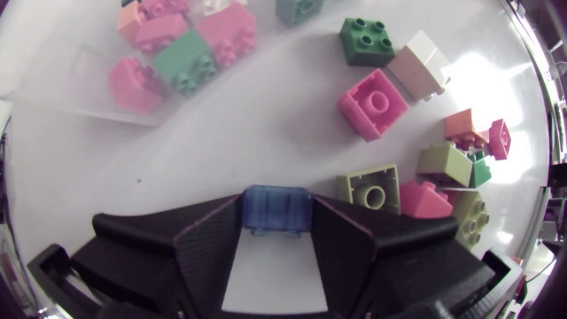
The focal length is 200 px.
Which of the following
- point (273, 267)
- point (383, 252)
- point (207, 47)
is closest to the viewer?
point (383, 252)

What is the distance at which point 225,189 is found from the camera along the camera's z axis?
0.12 metres

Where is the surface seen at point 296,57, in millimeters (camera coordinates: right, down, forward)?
(15, -60, 129)

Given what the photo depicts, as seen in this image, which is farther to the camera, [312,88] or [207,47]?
[312,88]

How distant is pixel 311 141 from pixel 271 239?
0.07 metres

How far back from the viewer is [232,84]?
0.417 feet

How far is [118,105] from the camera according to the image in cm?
7.5

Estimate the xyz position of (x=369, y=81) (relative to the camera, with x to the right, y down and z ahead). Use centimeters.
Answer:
(5.7, -3.8, 10.8)

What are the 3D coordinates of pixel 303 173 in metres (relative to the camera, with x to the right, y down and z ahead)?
(0.017, 0.017, 0.119)

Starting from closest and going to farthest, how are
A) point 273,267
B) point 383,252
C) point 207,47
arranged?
point 383,252, point 207,47, point 273,267

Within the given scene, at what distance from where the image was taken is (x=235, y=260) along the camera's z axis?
4.40 inches

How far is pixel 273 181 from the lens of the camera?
0.12m

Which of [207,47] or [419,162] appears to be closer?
[207,47]

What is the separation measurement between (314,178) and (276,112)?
46mm

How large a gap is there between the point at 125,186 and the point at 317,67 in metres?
0.17

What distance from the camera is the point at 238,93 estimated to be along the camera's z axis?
12.6 cm

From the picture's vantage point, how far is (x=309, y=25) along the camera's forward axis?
133mm

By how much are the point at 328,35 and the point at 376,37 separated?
37 millimetres

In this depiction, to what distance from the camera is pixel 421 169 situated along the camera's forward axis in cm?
11.3

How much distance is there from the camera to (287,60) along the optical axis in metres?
0.13

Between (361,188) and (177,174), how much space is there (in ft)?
0.37

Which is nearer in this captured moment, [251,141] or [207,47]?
[207,47]

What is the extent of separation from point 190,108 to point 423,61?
0.16 metres
